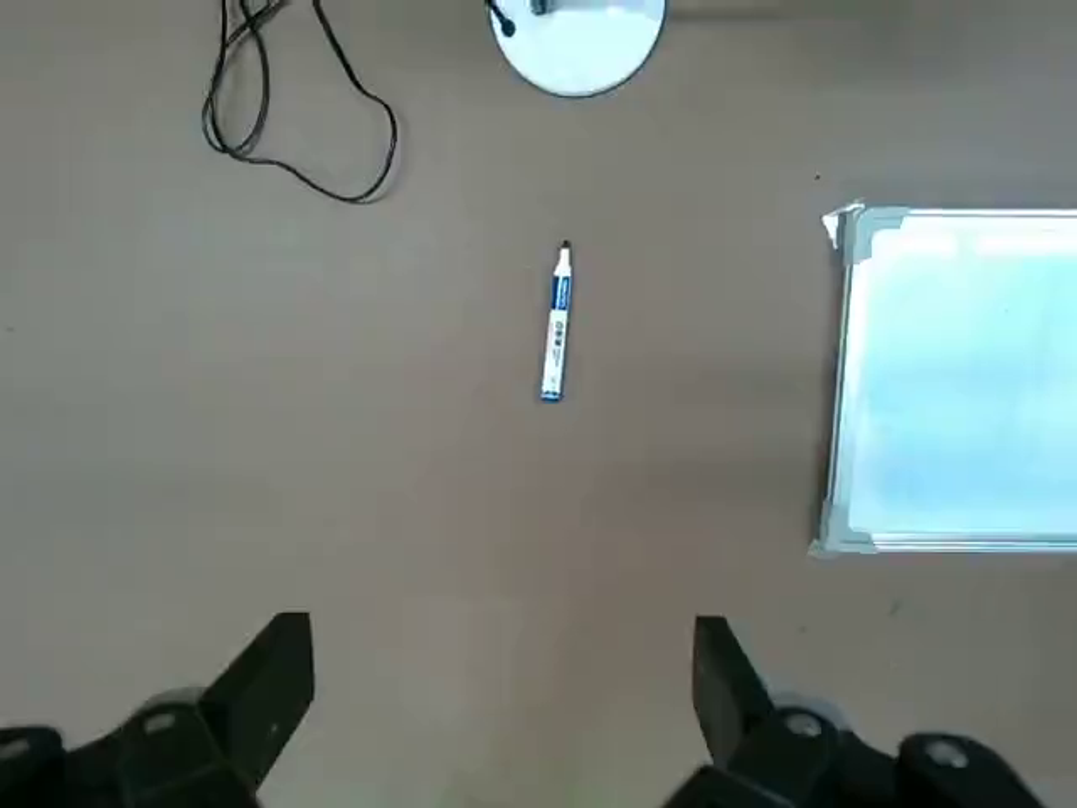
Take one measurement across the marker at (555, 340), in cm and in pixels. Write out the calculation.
Real span: about 13.7 cm
Endpoints: (550, 401), (565, 240)
Span in pixels = sqrt((565 - 550)^2 + (401 - 240)^2) = 162 px
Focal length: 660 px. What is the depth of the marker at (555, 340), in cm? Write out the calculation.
Distance = focal length * real span / span in pixels = 660 * 13.7 / 162 = 55.8 cm
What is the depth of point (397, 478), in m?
0.590
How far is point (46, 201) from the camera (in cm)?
56.0
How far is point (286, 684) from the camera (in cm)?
12.7
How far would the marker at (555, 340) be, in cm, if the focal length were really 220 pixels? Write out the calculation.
Distance = focal length * real span / span in pixels = 220 * 13.7 / 162 = 18.6 cm
